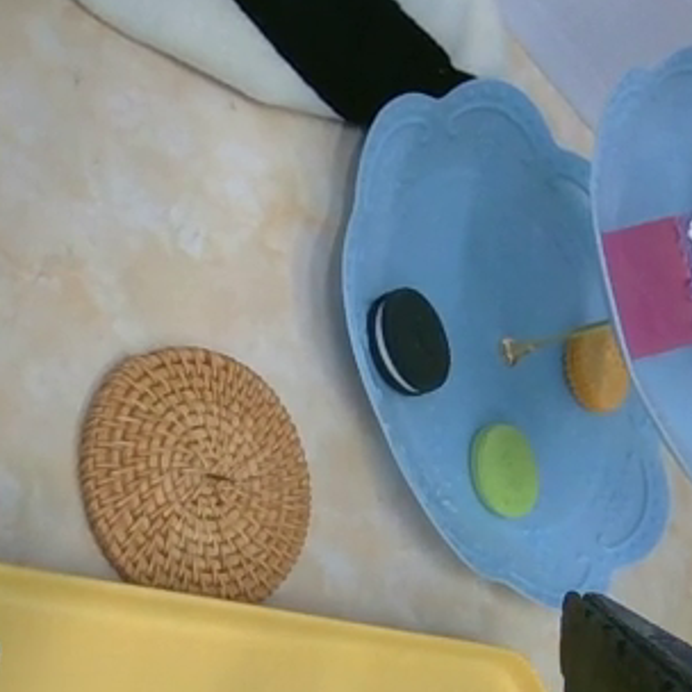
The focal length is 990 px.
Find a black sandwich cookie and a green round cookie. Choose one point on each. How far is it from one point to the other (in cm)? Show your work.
Black sandwich cookie: at (410, 342), depth ≈ 42.5 cm
Green round cookie: at (504, 470), depth ≈ 46.0 cm
Gap in the image plane ≈ 7.3 cm
Depth gap = 46.0 - 42.5 = 3.5 cm
Distance = √(gap in the image plane² + depth gap²) = √(7.3² + 3.5²) = 8.1 cm
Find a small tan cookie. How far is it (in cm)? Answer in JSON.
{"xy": [592, 372], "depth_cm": 50.9}
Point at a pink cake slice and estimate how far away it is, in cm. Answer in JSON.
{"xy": [665, 285], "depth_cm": 34.1}
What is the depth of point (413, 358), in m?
0.42
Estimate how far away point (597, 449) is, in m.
0.52
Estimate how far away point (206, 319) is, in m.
0.37
